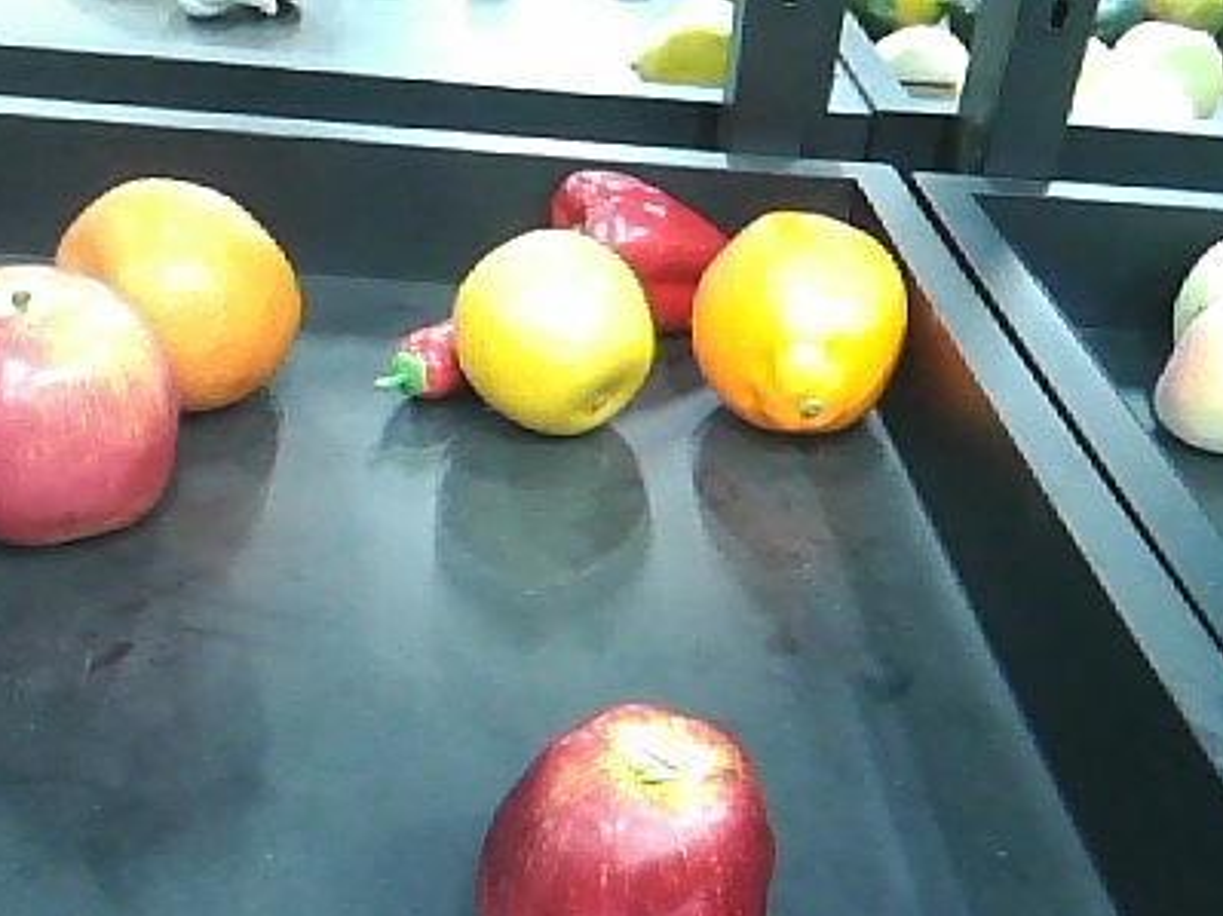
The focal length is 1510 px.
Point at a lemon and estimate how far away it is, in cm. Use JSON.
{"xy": [556, 320], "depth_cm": 61.4}
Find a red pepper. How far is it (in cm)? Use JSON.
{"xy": [663, 240], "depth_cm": 72.4}
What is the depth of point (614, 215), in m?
0.720
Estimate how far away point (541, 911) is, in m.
0.369
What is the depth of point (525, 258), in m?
0.623
